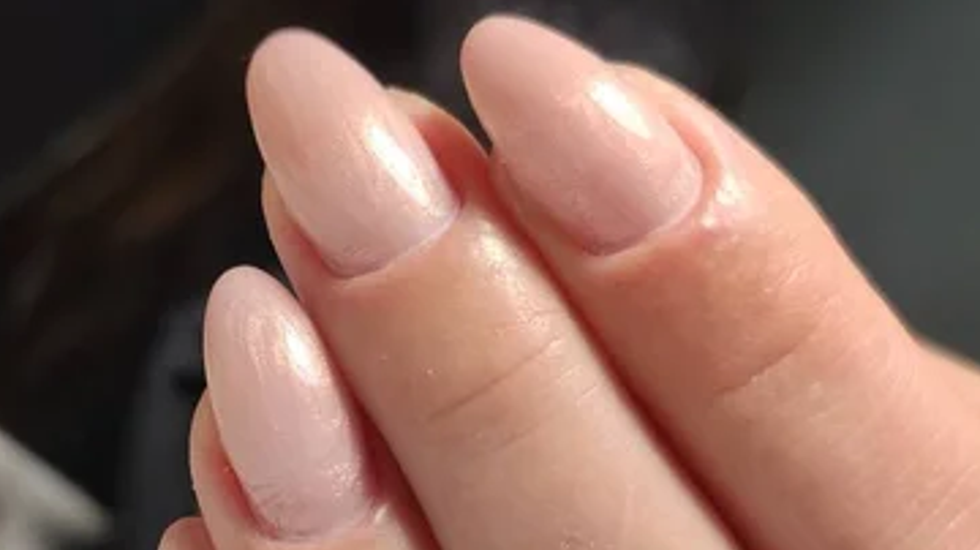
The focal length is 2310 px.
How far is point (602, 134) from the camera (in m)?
0.138
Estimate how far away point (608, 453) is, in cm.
14.0
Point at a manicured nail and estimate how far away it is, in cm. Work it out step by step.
Position in the image: (281, 409)
Edge pixels: (232, 270), (325, 535)
Size in the image = √((325 − 232)² + (535 − 270)²) = 281 px
Physical size ≈ 1.7 cm
Distance = focal length × physical size ÷ size in the image = 2310 × 1.7 ÷ 281 = 14.0 cm
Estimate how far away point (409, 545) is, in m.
0.144
